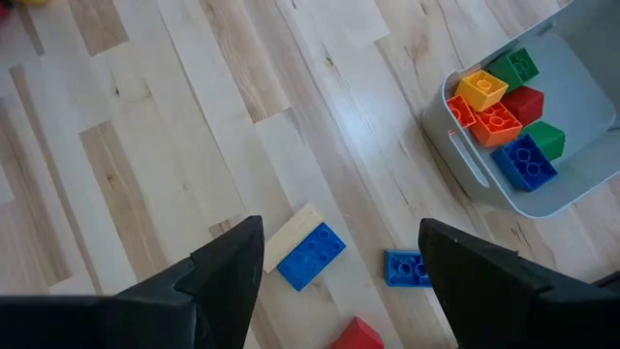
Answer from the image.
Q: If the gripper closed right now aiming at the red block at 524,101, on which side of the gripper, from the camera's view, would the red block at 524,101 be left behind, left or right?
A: right
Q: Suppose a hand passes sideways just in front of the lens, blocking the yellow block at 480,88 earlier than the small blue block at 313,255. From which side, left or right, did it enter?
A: right
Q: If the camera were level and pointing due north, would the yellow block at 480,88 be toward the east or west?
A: east
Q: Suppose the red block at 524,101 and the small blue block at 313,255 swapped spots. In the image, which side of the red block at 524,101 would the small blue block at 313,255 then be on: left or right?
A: right
